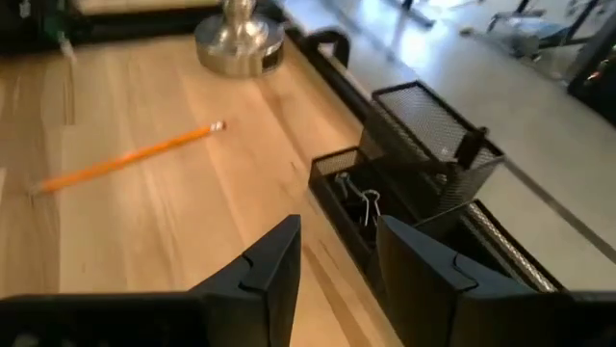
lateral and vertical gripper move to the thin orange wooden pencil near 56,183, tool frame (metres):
0.248 to the left and 0.053 down
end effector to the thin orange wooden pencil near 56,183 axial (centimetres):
16.6
